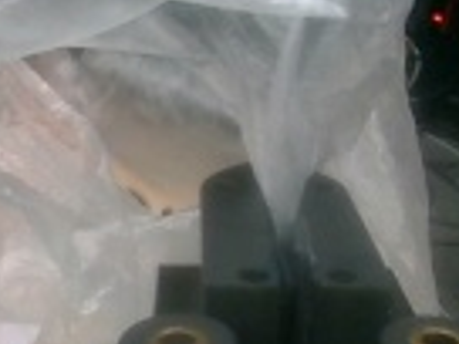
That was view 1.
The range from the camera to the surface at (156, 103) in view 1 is 122 mm.
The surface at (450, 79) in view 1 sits 2030 mm from the camera.
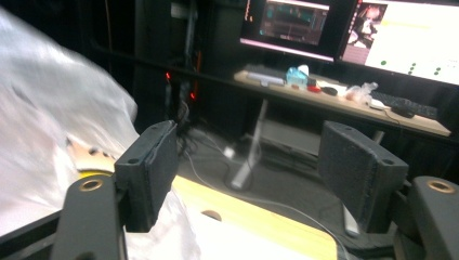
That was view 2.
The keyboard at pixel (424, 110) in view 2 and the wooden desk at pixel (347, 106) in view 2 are 426 mm apart.
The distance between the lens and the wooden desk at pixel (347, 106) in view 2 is 1078 mm.
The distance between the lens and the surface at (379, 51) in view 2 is 1276 mm.
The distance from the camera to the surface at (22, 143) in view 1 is 135 mm.
